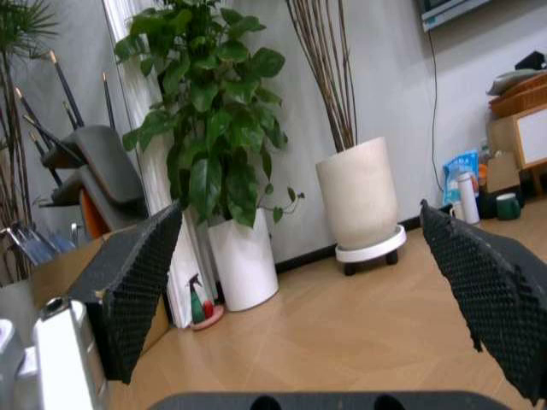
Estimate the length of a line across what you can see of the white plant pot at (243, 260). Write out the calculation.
Actual span ~ 34.4 cm
Edge pixels: (217, 267), (272, 254)
Span in pixels = sqrt((272 - 217)**2 + (267 - 254)**2) = 57 px
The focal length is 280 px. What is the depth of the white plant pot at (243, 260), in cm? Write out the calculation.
Depth = focal length * actual span / span in pixels = 280 * 34.4 / 57 = 169.0 cm
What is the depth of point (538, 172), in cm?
159.1
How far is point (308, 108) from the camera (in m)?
2.005
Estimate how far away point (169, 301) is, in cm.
180.6
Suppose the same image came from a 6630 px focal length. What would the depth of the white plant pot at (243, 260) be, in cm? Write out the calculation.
Depth = focal length * actual span / span in pixels = 6630 * 34.4 / 57 = 4001.3 cm
